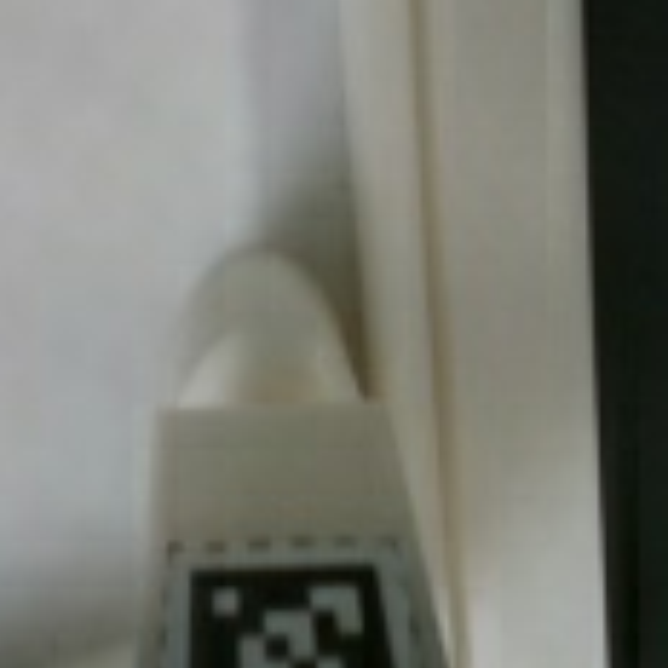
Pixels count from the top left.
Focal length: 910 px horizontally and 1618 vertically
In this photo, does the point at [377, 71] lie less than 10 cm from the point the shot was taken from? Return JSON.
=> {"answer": false}
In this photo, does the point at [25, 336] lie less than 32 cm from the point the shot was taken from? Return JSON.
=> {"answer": true}
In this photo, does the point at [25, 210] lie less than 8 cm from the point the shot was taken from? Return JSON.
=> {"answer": false}
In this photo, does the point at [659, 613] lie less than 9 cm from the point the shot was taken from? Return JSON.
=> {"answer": false}
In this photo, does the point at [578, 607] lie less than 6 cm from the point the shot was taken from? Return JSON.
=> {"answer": false}
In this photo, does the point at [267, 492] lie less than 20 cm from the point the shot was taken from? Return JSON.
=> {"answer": true}
